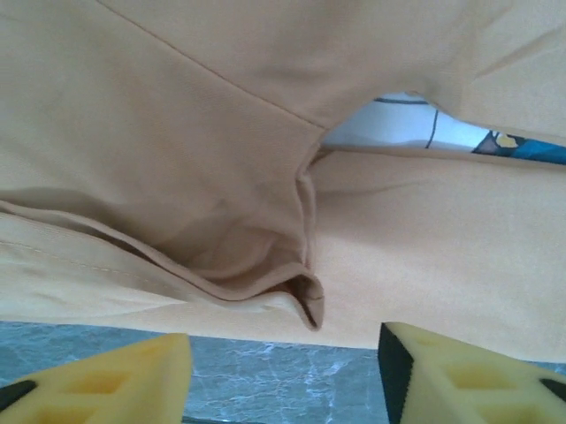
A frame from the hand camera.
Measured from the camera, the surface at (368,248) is 13 cm away.
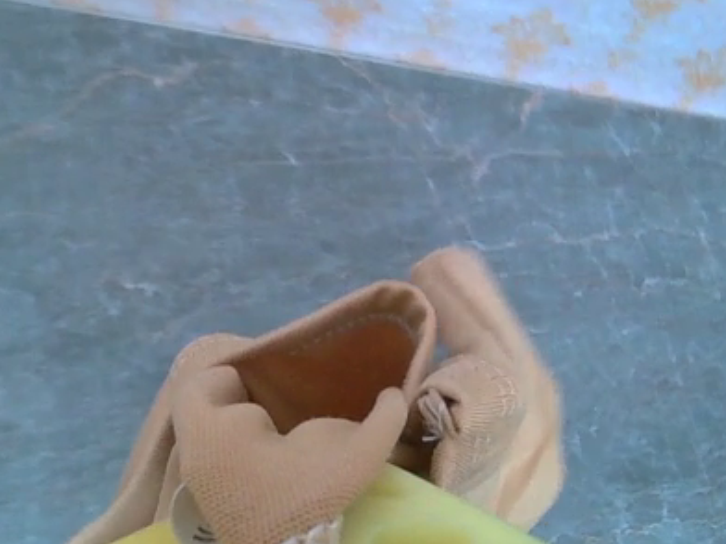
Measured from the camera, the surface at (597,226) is 53 cm away.
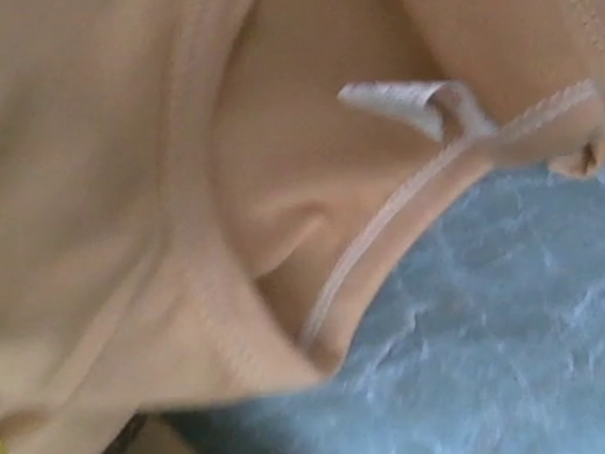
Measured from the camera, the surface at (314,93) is 16 cm away.
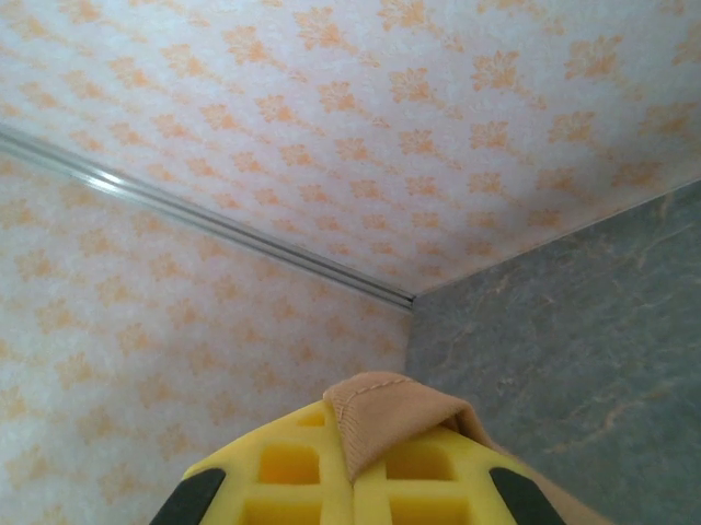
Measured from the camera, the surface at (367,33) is 44 cm away.
